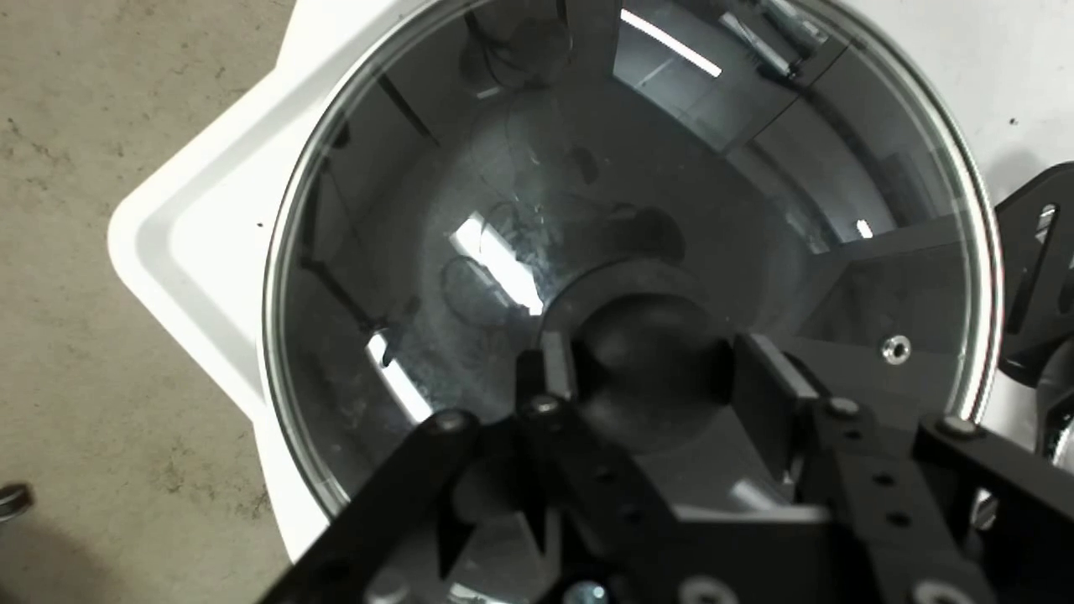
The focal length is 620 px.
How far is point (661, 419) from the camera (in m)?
0.16
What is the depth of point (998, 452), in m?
0.11
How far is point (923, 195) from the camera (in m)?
0.21
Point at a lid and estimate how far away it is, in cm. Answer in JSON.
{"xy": [684, 160], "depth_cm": 21.8}
